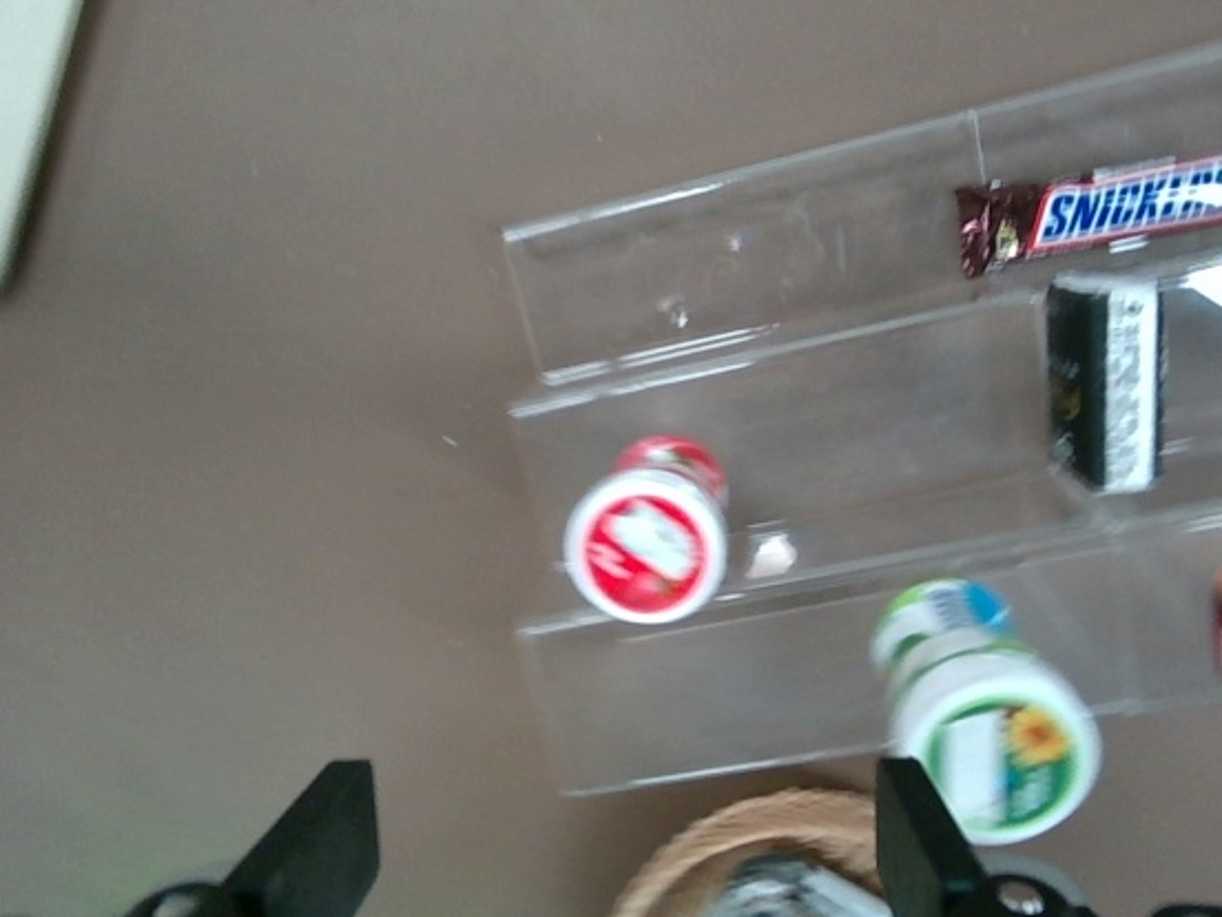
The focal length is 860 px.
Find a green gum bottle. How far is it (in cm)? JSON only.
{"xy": [990, 716], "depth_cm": 24.3}
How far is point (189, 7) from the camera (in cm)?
43.4
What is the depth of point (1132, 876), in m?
0.512
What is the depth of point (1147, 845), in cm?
50.6
